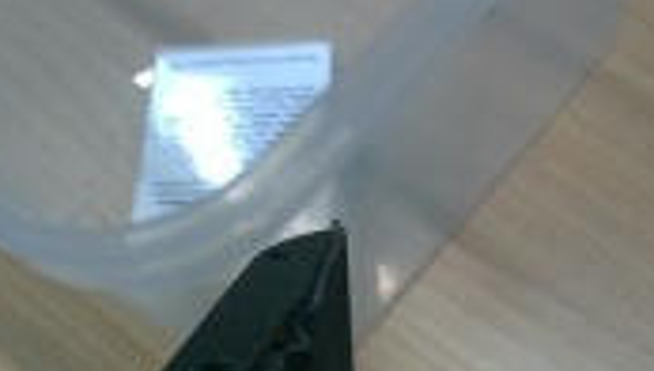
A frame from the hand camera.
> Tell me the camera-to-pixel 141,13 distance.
0.294 meters
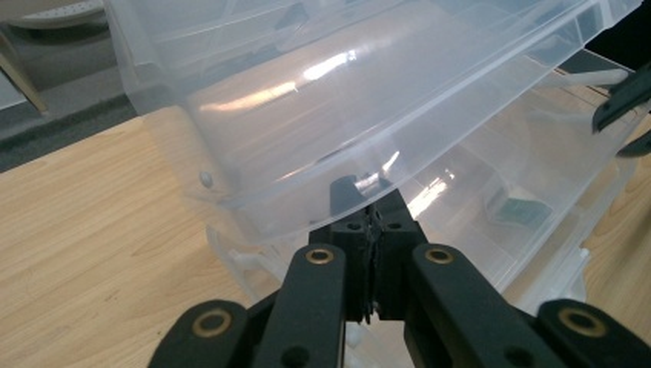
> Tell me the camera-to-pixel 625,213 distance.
0.365 meters
